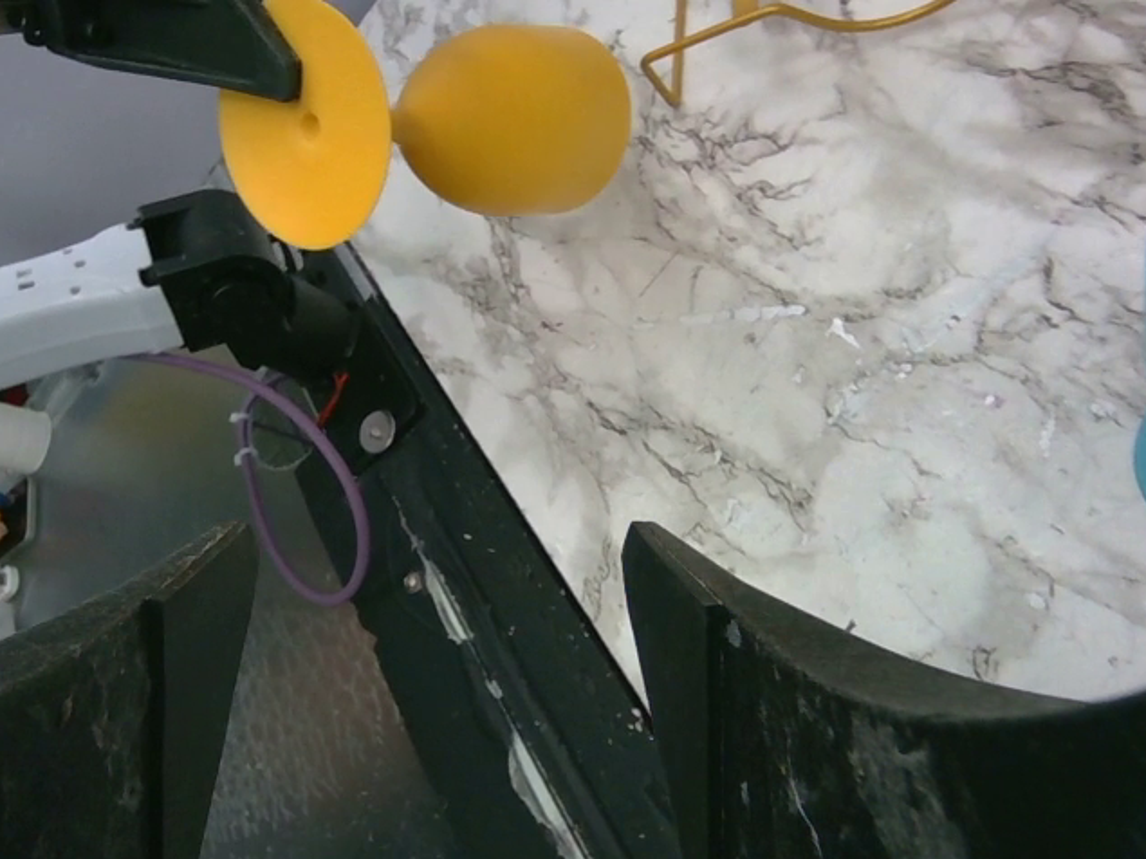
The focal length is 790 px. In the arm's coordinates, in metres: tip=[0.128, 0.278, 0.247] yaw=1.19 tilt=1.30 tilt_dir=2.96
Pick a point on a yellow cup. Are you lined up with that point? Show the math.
Yellow cup: at (511, 116)
Where the gripper would land if it went straight down: (798, 638)
Error right in the image ~ -0.034 m
Error up in the image ~ 0.182 m
Image right, in the arm's axes = (cos(yaw), sin(yaw)) = (cos(1.19), sin(1.19)) = (0.372, 0.928)
Image up, in the arm's axes = (-sin(yaw), cos(yaw)) = (-0.928, 0.372)
Move = error right * image right + error up * image up = -0.034 * (0.372, 0.928) + 0.182 * (-0.928, 0.372) = (-0.182, 0.036) m
New position = tip + move = (0.128, 0.278) + (-0.182, 0.036) = (-0.054, 0.314) m
Distance to move = sqrt((-0.182)**2 + 0.036**2) = 0.186 m
Lined up (within 0.02 m)? 0.186 >= 0.02, so no
